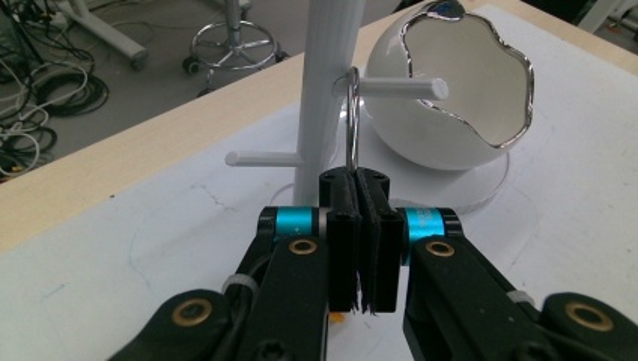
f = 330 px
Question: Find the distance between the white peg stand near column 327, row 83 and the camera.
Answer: roughly 13.8 cm

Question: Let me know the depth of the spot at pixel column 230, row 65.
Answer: roughly 129.2 cm

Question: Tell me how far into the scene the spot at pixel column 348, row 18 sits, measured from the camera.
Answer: roughly 11.9 cm

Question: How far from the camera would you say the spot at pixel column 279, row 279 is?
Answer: roughly 6.2 cm

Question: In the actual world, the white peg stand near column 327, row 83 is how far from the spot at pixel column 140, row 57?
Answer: roughly 140.0 cm

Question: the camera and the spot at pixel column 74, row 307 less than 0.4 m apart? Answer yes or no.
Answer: yes

